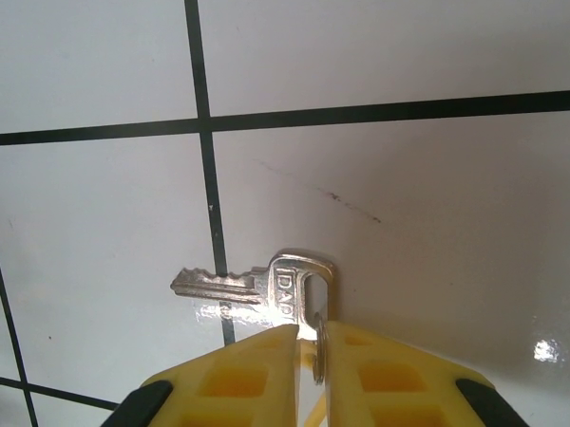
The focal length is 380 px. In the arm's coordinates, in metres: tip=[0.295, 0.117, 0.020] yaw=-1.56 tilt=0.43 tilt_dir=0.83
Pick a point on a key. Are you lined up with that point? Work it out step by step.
Key: pixel (250, 283)
Going straight down, the gripper lands at: (324, 321)
Gap right in the image ≈ -0.022 m
Gap up in the image ≈ 0.009 m
Image right, in the arm's axes = (cos(yaw), sin(yaw)) = (cos(-1.56), sin(-1.56)) = (0.011, -1.000)
Image up, in the arm's axes = (-sin(yaw), cos(yaw)) = (1.000, 0.011)
Move = gap right × image right + gap up × image up = -0.022 × (0.011, -1.000) + 0.009 × (1.000, 0.011) = (0.009, 0.022) m
Goal = tip + move = (0.295, 0.117) + (0.009, 0.022) = (0.304, 0.139) m
Distance to move = √(0.009² + 0.022²) = 0.024 m
Lined up (within 0.02 m)? 0.024 ≥ 0.02, so no
